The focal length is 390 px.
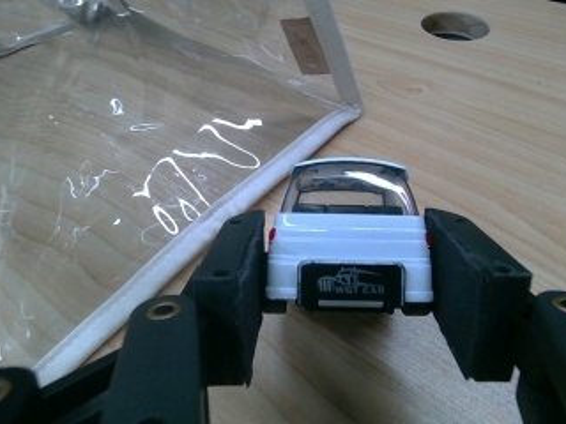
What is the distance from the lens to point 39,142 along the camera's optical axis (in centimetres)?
21.6

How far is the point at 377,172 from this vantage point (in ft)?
0.39

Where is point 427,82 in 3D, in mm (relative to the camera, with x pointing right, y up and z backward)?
(88, 79, -227)

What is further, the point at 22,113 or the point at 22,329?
the point at 22,113

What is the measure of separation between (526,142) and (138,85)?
22.6 centimetres

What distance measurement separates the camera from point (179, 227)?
169 mm

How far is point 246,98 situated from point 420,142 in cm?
10.3

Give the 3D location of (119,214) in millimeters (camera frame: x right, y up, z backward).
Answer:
(-72, -1, -176)

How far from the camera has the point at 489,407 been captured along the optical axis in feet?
0.37

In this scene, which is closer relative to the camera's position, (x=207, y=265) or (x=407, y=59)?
(x=207, y=265)

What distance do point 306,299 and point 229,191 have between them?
98mm

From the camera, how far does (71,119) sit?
8.96 inches

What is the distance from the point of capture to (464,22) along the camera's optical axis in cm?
28.5

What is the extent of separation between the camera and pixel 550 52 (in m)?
0.24

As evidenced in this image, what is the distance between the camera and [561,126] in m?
0.19

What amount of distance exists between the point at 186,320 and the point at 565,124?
220mm

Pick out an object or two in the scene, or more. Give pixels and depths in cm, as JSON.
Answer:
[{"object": "bag", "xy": [115, 159], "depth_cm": 20.1}, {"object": "toy car", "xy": [345, 232], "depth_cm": 9.0}]

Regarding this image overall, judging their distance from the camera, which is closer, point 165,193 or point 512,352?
point 512,352
